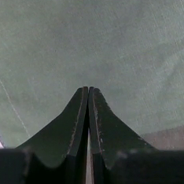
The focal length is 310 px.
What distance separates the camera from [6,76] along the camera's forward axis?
0.197 metres

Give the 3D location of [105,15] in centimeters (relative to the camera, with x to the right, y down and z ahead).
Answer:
(0.7, -4.1, 16.1)

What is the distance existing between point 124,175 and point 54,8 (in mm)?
148

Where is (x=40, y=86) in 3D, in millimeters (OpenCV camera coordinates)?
(-32, -3, 192)

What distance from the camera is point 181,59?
0.515 ft

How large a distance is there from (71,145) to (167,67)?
0.311 ft

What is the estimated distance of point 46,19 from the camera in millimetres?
172

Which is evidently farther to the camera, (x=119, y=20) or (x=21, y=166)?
(x=119, y=20)

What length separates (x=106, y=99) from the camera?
180 millimetres

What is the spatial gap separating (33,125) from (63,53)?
57 millimetres

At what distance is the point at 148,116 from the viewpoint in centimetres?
17.4

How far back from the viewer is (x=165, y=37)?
0.156m

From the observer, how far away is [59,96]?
0.623ft

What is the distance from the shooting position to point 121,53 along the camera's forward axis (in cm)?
16.6

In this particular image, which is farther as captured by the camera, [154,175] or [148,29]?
[148,29]

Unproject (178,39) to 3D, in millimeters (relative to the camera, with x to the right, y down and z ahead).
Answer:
(44, -26, 154)

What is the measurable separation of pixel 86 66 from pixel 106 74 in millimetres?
12

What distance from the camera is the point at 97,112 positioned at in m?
0.108

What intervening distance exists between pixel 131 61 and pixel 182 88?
3.0cm

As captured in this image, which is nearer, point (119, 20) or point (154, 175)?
point (154, 175)

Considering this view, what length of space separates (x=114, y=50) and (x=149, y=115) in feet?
0.134
